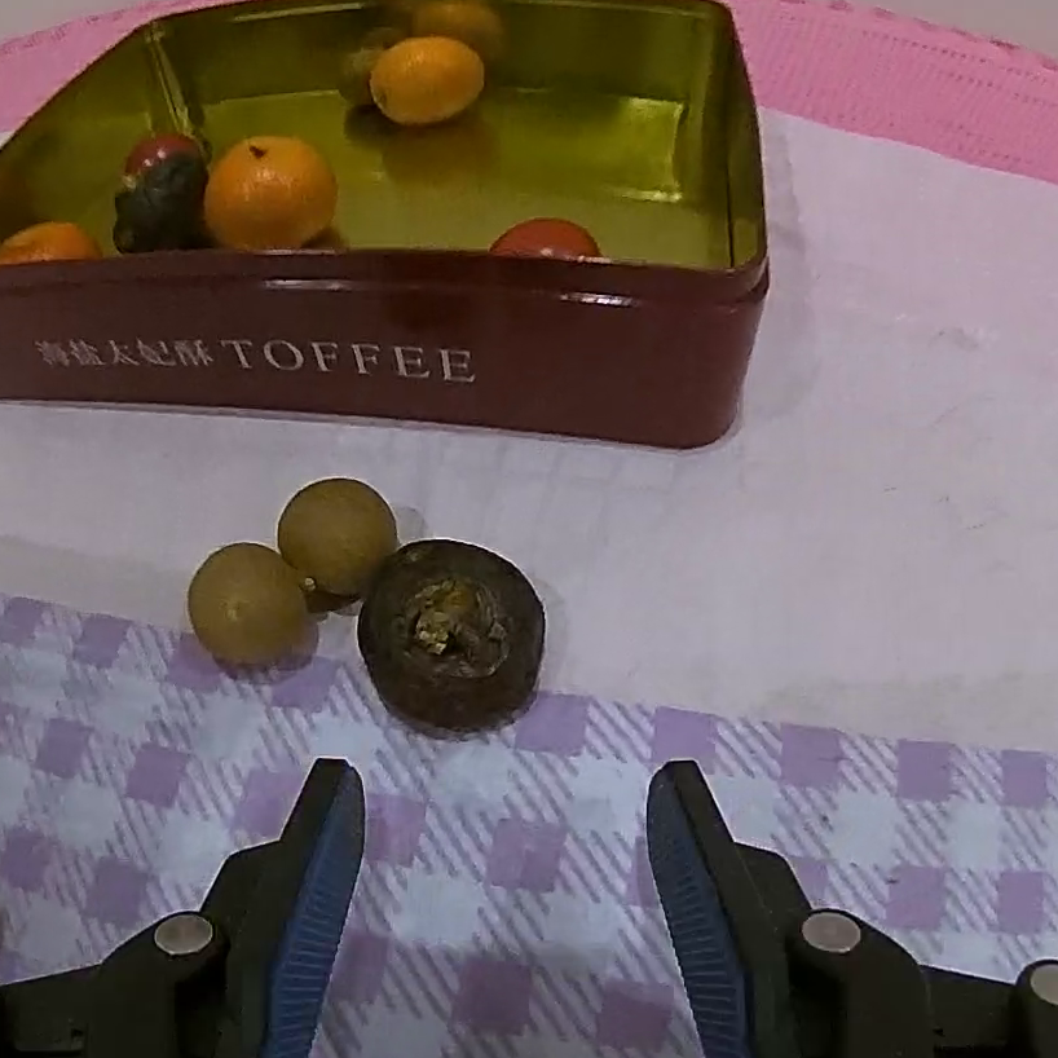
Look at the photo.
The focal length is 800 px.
Can you estimate how wide the dark brown fruit at (452, 634) actually is?
[A] 53 millimeters
[B] 35 millimeters
[B]

how far apart the dark red TOFFEE tin at (367, 371) and the dark brown fruit at (452, 634)
[A] 40 millimeters
[B] 132 millimeters
[C] 72 millimeters
[D] 22 millimeters
[C]

